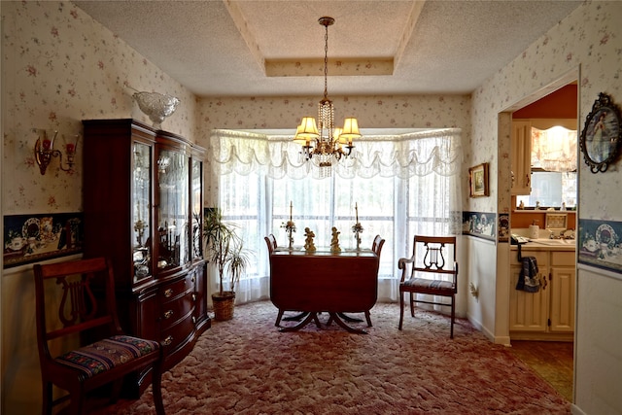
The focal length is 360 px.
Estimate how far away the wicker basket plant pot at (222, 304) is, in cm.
379.9
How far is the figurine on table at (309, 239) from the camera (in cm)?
364.8
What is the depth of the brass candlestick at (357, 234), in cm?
382.6
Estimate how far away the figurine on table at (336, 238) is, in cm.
371.5
